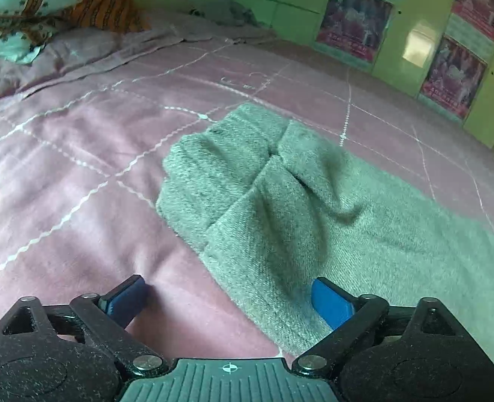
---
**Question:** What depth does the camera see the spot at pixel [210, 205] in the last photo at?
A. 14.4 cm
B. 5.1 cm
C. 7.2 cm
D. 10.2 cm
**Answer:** A

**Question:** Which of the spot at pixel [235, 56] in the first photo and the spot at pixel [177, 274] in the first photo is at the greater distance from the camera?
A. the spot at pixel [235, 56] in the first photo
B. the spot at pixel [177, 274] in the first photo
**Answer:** A

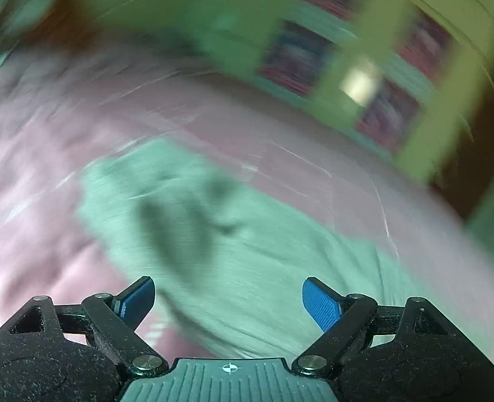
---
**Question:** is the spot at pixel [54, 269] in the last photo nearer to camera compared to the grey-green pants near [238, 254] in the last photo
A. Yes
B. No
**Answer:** A

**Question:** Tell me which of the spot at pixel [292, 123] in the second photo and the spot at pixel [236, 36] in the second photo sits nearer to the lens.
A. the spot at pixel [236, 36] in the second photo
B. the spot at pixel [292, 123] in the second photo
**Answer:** B

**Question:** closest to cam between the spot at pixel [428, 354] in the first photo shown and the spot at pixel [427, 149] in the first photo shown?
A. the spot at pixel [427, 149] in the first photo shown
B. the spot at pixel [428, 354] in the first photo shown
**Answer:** B

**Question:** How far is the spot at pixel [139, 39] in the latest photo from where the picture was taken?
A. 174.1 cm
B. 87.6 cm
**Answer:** B

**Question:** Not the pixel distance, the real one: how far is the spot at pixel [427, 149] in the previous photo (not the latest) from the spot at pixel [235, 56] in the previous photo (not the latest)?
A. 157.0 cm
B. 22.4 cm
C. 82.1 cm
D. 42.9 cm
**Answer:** D

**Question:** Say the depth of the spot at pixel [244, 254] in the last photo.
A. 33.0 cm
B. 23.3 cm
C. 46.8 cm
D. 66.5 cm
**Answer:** B

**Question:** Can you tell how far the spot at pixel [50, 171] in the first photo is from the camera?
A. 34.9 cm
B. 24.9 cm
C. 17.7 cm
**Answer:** C

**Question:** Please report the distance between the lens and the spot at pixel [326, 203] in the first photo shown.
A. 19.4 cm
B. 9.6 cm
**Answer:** A

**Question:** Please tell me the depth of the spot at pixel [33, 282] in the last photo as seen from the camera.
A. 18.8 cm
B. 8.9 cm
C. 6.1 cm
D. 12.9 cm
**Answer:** D

